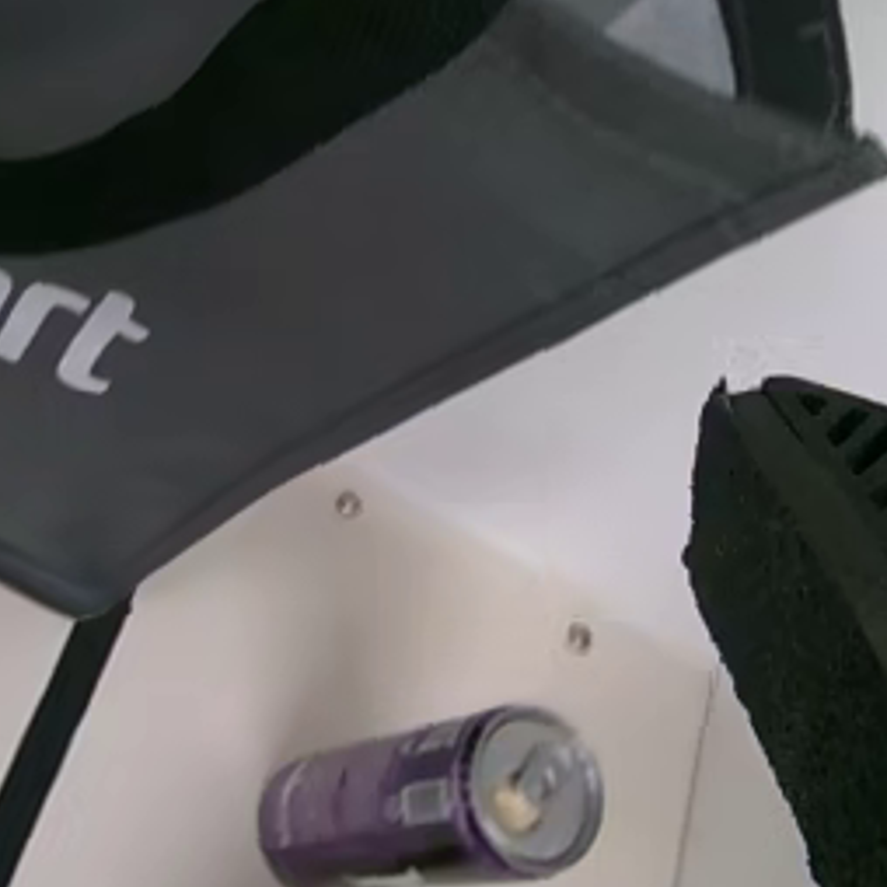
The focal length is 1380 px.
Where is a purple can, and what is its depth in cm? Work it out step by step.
Pixel: (487, 797)
Opposite edges: (423, 728), (436, 881)
Apparent span = sqrt((436 - 423)^2 + (881 - 728)^2) = 154 px
Actual span: about 5.2 cm
Distance = focal length * actual span / apparent span = 1380 * 5.2 / 154 = 46.6 cm
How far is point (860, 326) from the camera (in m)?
0.474
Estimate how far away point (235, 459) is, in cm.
41.4
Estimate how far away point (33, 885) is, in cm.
50.9
